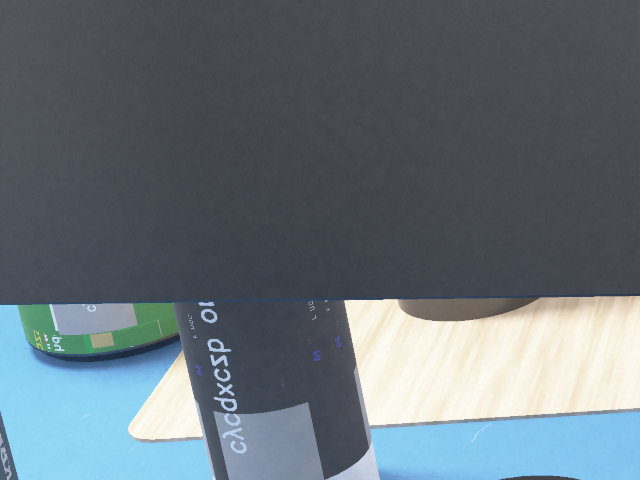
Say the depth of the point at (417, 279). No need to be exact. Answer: I'd say 45 cm.
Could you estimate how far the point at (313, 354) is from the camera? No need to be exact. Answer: About 56 cm.
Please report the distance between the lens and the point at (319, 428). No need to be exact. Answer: That's 56 cm.
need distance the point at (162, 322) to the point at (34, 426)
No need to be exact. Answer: Around 6 cm, point to point.
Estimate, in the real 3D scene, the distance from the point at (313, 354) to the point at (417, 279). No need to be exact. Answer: The distance is about 11 cm.
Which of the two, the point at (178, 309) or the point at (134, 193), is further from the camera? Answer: The point at (178, 309) is further away.
